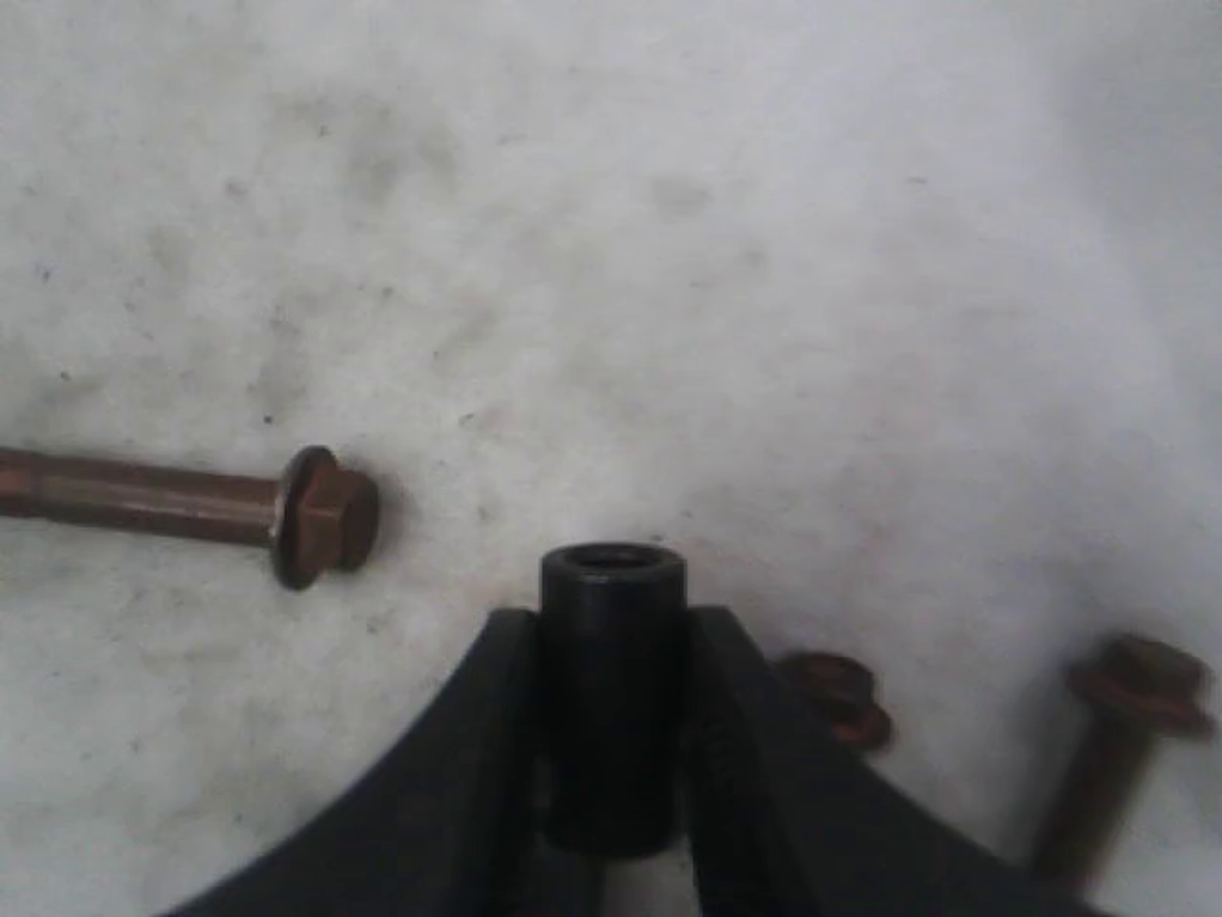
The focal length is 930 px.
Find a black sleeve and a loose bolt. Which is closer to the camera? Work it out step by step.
Black sleeve: pixel (611, 696), depth ≈ 10.5 cm
Loose bolt: pixel (193, 505), depth ≈ 13.2 cm
Depths: 10.5 < 13.2
Closer to the camera: black sleeve
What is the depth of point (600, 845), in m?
0.105
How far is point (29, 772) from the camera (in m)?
0.147
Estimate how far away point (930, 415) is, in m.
0.140
